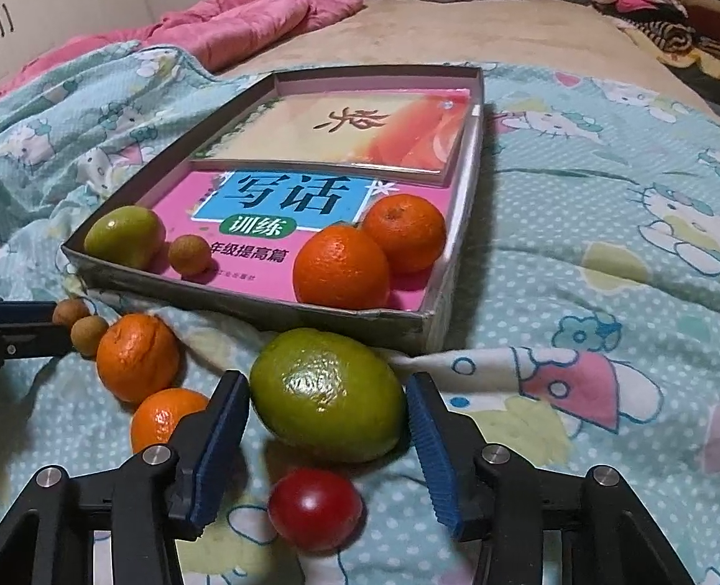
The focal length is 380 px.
Is pixel (x=377, y=209) in front of pixel (x=272, y=64), as seen from the camera? Reply YES or NO.

YES.

Which is at less depth: the small red fruit at (x=316, y=509) or pixel (x=647, y=166)?

The small red fruit at (x=316, y=509) is closer to the camera.

i need the depth for the green fruit at (x=329, y=395)

The camera is 0.107 meters from the green fruit at (x=329, y=395).

Point to the pink blanket, then give the depth in meters.

(x=270, y=12), 0.694 meters

